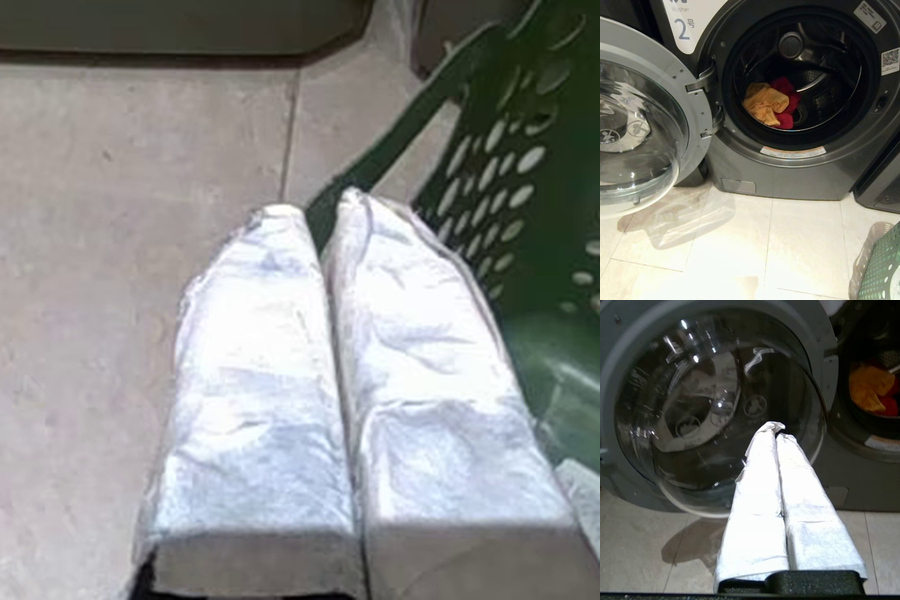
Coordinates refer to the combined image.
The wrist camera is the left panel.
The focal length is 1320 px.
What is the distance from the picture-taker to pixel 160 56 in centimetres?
87.9

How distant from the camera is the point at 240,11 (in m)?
0.816

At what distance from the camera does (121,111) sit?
86.2 centimetres

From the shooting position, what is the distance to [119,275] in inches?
31.80

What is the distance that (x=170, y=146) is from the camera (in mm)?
852

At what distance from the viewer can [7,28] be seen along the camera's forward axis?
0.833 meters

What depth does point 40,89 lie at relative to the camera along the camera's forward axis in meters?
0.865

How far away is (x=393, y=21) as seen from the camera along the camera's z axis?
901 mm
